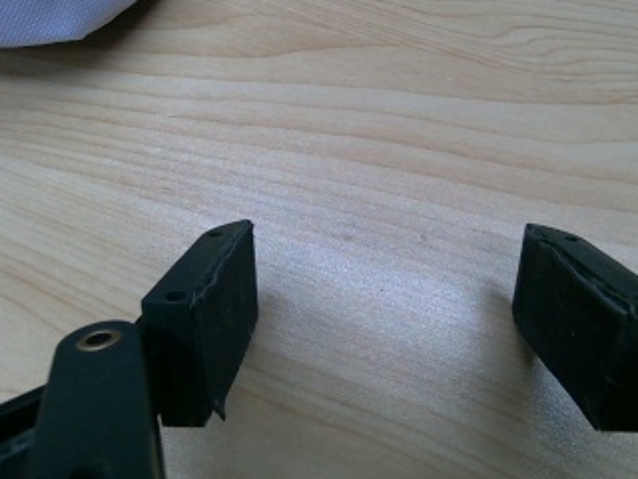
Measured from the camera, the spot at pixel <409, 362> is 9.9cm away.
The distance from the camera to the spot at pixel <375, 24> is 15.7cm.
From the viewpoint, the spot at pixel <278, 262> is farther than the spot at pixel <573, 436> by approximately 2.4cm.
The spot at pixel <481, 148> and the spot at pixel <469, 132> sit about 0.7cm from each other.
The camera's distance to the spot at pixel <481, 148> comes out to 12.7cm.
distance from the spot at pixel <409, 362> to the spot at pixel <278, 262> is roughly 4.1cm
